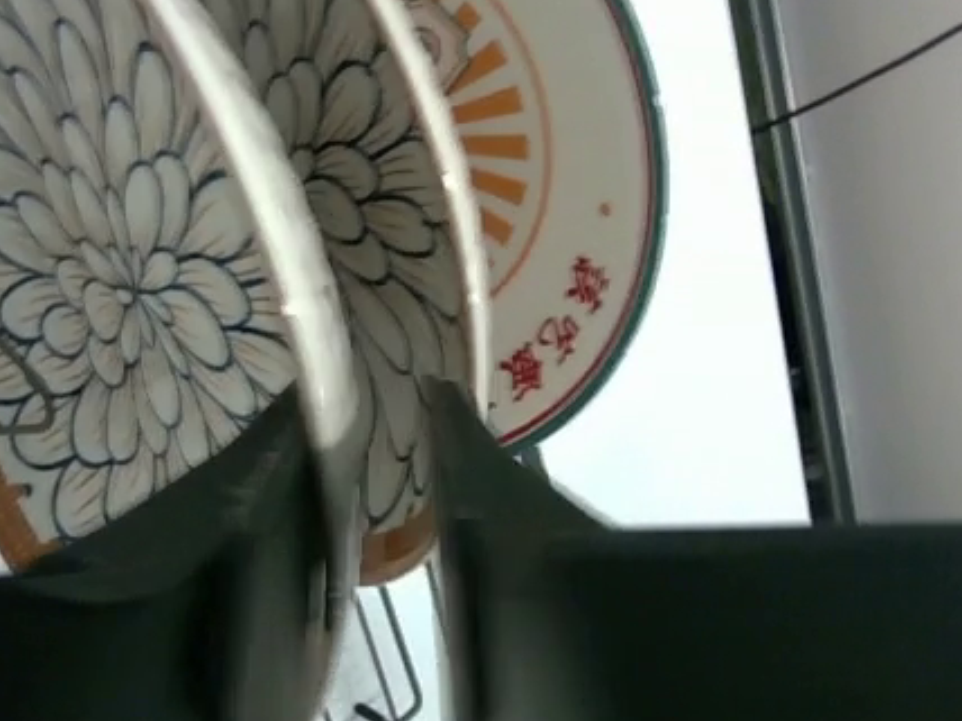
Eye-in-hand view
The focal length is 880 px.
Straight-line range from the fingertips to the plate at (527, 28): 5.0 in.
Counting only the direction the gripper points, the rack at (376, 710) is ahead of the jaw tips by 1.1 in.
